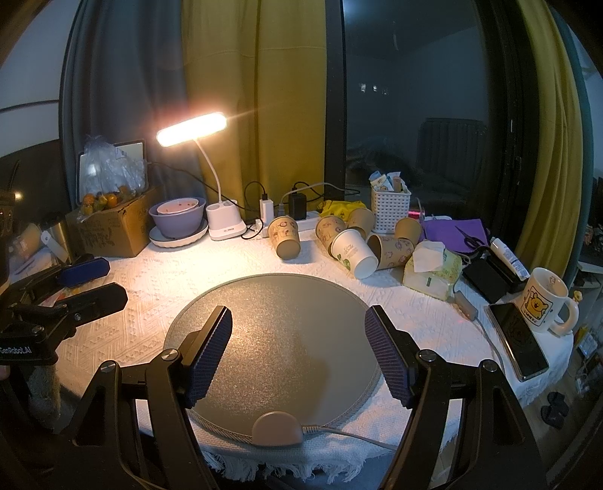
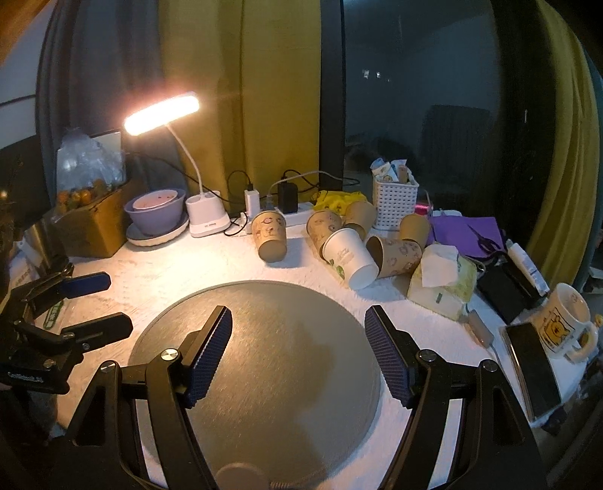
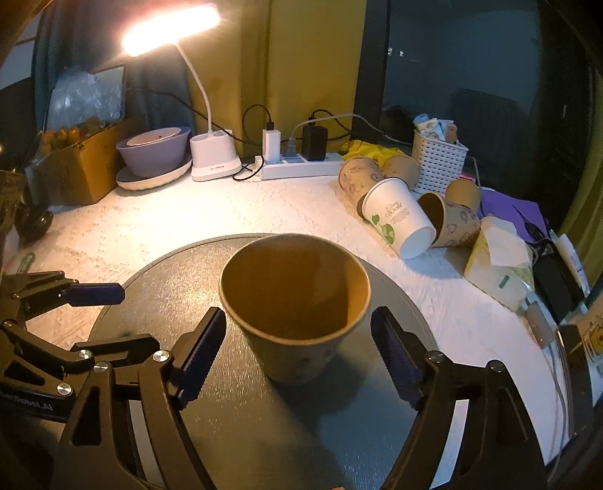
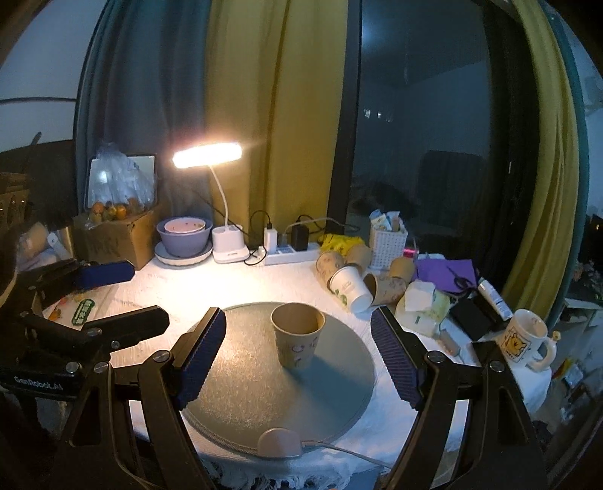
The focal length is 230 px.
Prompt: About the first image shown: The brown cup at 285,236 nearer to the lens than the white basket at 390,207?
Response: yep

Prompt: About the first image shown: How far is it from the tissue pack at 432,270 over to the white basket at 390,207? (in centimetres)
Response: ~26.6 centimeters

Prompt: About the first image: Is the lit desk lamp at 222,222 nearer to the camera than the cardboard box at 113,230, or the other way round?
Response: the cardboard box

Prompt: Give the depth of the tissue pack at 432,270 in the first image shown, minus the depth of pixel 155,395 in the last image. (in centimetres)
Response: 29.4 centimeters

